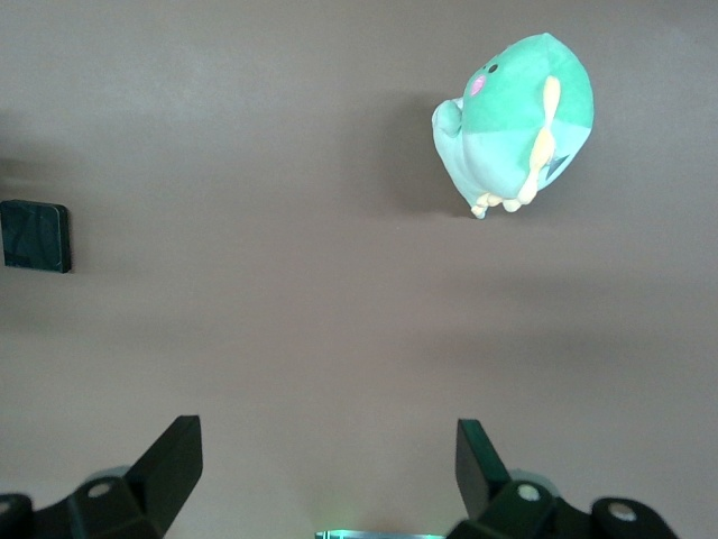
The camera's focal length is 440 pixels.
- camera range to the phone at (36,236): 527 millimeters
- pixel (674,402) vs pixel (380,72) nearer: Pixel (380,72)
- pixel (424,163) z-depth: 511 millimeters
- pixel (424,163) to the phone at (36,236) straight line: 481 millimeters
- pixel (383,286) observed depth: 548 millimeters
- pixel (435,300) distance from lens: 551 millimeters
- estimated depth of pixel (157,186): 525 millimeters
